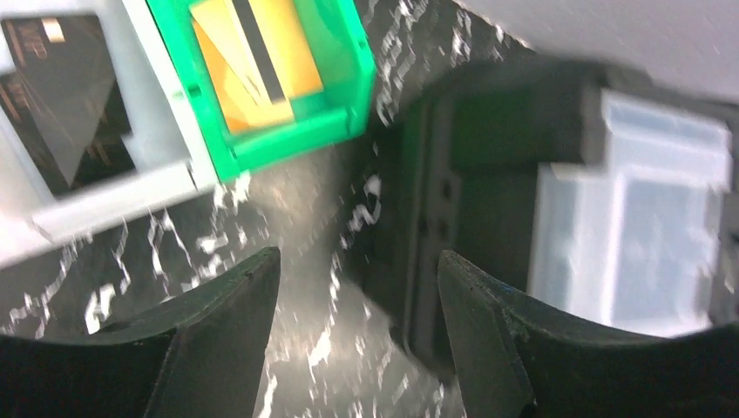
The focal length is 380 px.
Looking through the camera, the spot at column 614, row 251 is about 17 centimeters away.
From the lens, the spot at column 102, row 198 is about 23 centimeters away.
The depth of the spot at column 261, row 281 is 12 centimeters.
